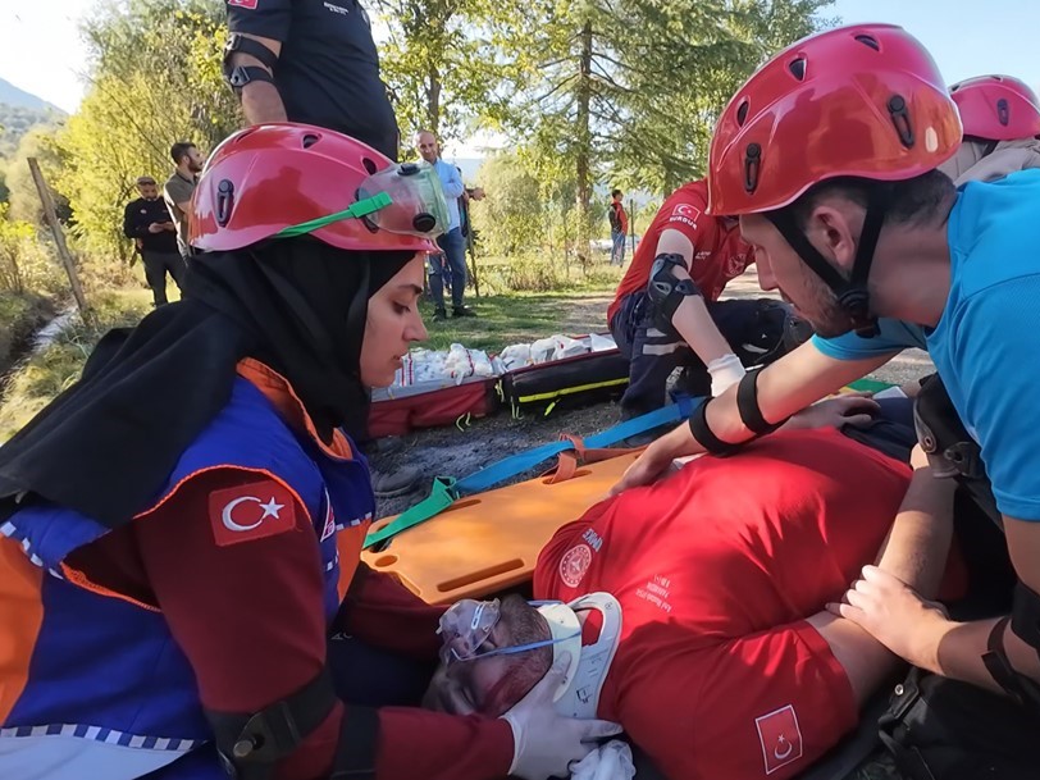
The distance between the lens and the red rescue helmet at <831, 119> is 37.7 in.
The patient lying on backboard is approximately 16.1 in in width.
The overall length of the red rescue helmet at <831, 119> works out to 10.9 in.
